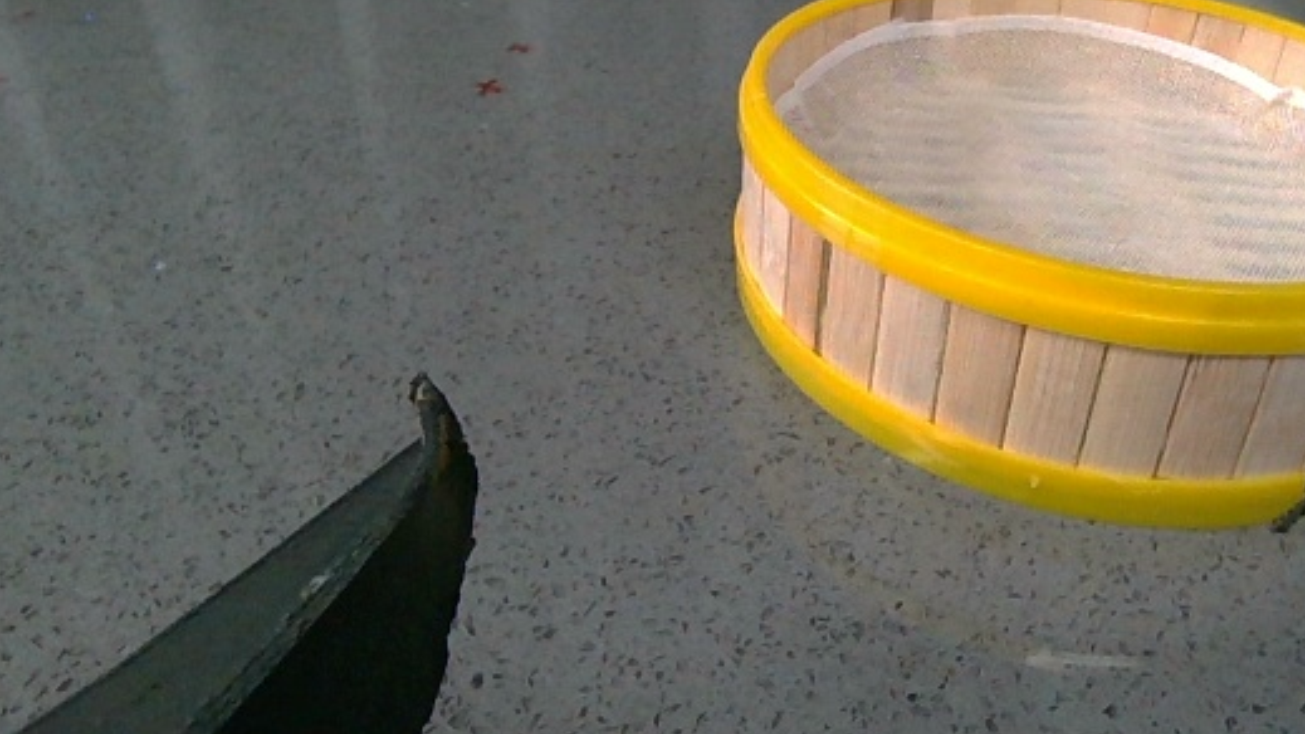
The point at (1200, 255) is 0.03 m above the work surface.
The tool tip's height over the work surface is 0.10 m.
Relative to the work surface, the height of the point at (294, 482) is 0.00 m.
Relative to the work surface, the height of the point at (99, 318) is 0.00 m.
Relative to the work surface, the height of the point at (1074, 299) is 0.06 m.
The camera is 0.18 m above the work surface.
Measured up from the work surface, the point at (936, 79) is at 0.03 m.
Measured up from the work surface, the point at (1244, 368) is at 0.05 m.
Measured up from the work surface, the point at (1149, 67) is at 0.04 m.
